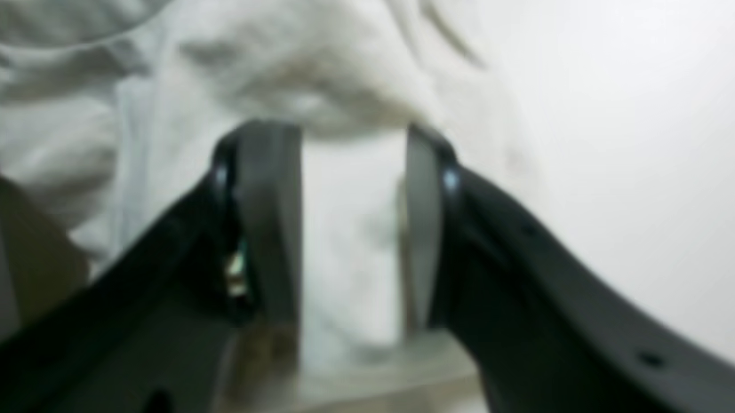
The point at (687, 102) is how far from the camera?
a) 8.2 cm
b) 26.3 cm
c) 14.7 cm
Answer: c
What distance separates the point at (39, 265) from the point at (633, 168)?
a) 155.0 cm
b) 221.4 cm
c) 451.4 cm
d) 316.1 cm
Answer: a
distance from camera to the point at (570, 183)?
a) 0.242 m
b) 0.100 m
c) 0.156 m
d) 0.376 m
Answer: c
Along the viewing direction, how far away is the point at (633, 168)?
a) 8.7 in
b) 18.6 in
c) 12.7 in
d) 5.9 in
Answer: d
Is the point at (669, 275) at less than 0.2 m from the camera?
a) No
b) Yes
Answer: b
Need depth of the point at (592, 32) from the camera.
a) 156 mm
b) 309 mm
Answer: a
